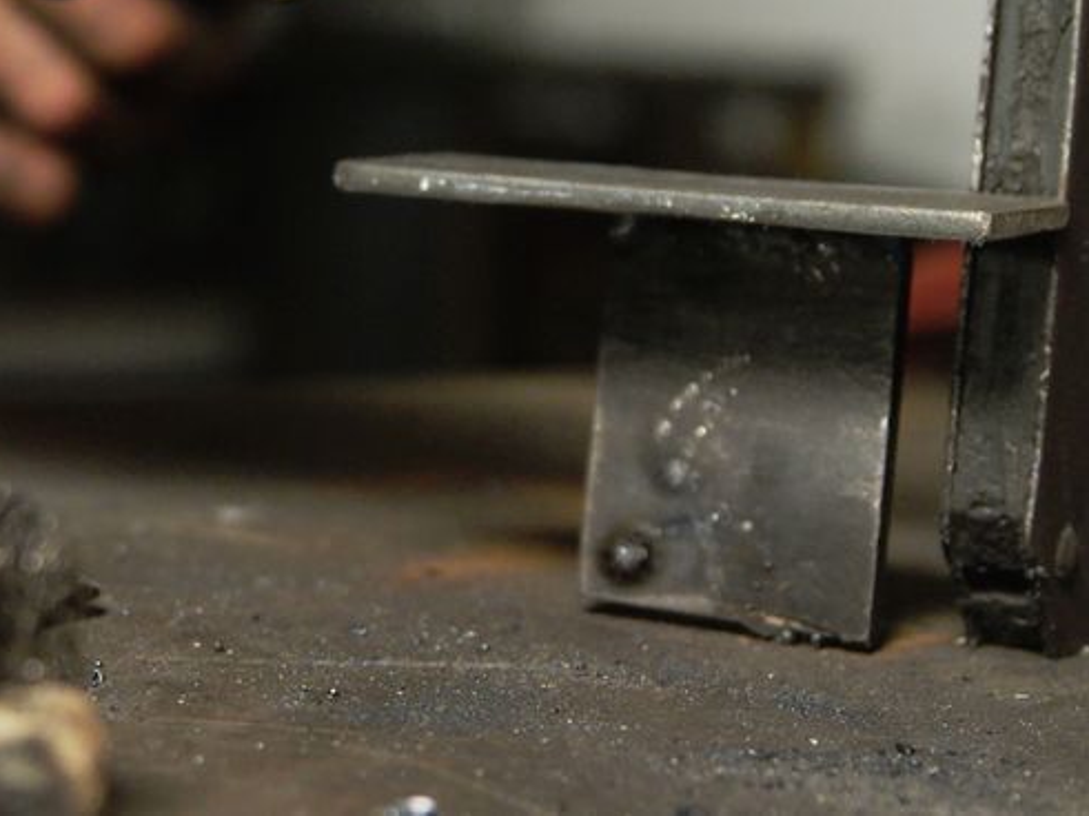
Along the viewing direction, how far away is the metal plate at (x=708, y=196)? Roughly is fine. 51 cm.
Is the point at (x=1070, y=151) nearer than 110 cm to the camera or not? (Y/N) Y.
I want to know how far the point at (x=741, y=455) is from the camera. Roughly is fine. 54 cm.
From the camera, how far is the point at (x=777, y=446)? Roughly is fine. 54 cm.
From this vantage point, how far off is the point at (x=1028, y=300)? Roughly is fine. 53 cm.
